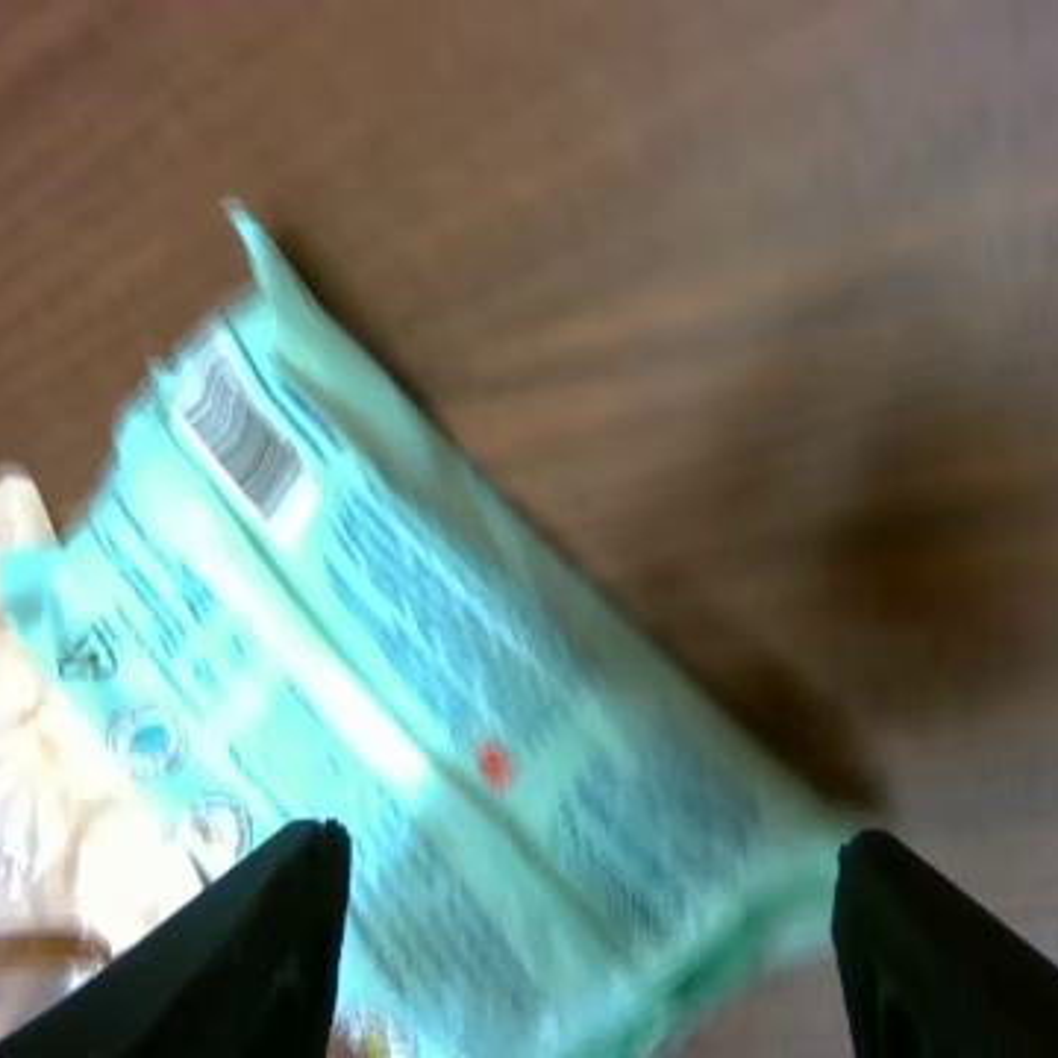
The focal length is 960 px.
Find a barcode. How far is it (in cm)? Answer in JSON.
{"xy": [257, 454], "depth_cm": 13.3}
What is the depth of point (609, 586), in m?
0.141
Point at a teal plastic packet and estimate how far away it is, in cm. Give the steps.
Location: (327, 645)
Endpoints: (257, 842), (554, 552)
Span in the image = sqrt((554 - 257)**2 + (842 - 552)**2) = 415 px
Real span ~ 6.1 cm
Distance from the camera = focal length * real span / span in the image = 960 * 6.1 / 415 = 14.1 cm
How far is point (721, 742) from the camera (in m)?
0.127
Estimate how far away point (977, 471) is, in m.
0.123
